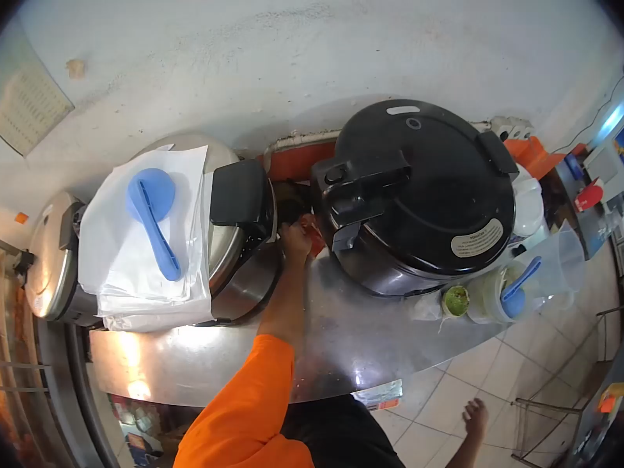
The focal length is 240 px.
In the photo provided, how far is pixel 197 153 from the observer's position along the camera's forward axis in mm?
375

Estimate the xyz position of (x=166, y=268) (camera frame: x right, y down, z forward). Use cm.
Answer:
(-20.5, 4.8, 29.1)

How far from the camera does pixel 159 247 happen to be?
0.29 m

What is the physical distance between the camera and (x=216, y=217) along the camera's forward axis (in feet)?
1.10

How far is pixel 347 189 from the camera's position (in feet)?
1.08

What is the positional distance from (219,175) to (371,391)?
1.32 meters

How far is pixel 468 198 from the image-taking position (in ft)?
1.13

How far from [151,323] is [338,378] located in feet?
1.60

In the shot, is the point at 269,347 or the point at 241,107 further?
the point at 241,107

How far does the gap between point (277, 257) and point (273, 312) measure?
0.23m

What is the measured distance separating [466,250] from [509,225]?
13.0cm

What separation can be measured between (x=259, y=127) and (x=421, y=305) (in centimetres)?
61.8

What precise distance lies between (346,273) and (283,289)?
0.22 m

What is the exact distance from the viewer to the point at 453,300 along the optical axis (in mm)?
594

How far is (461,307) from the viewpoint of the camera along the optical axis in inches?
22.58

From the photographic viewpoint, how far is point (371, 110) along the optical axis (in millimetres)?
412

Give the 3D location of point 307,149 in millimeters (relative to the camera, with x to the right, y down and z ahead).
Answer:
(-12, -259, 709)

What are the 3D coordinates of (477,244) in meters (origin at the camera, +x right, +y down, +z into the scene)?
(0.261, 0.016, 0.313)

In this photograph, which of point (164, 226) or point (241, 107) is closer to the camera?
point (164, 226)

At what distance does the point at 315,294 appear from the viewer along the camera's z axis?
65.2 centimetres
